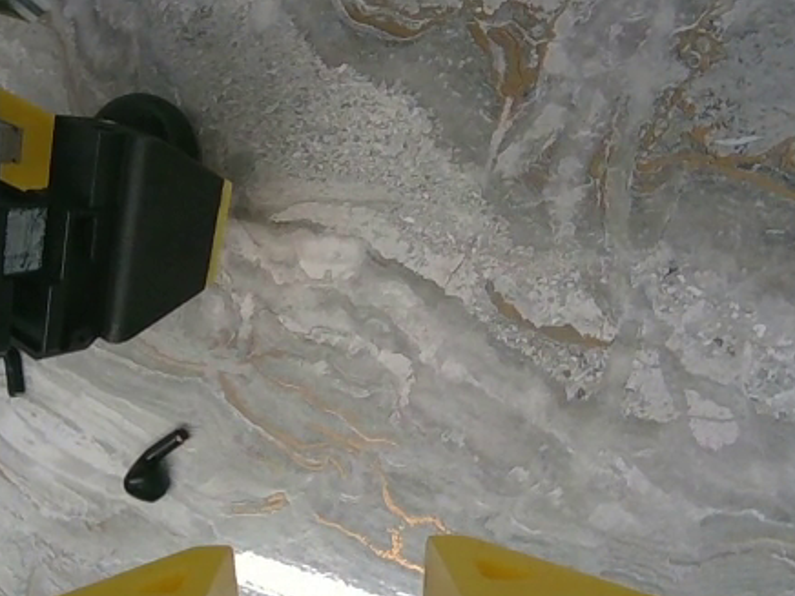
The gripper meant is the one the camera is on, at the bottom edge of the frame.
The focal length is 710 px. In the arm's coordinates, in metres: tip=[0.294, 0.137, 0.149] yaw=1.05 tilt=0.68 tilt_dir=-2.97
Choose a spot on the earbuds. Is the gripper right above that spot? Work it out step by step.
Earbuds: pixel (155, 463)
Where the gripper would land: (533, 442)
Gap right in the image ≈ -0.141 m
Gap up in the image ≈ -0.013 m
Image right, in the arm's axes = (cos(yaw), sin(yaw)) = (cos(1.05), sin(1.05)) = (0.498, 0.867)
Image up, in the arm's axes = (-sin(yaw), cos(yaw)) = (-0.867, 0.498)
Move = gap right × image right + gap up × image up = -0.141 × (0.498, 0.867) + (-0.013) × (-0.867, 0.498) = (-0.059, -0.129) m
Target = tip + move = (0.294, 0.137) + (-0.059, -0.129) = (0.235, 0.008) m
Distance to move = √((-0.059)² + (-0.129)²) = 0.142 m
Lined up (within 0.02 m)? 0.142 ≥ 0.02, so no
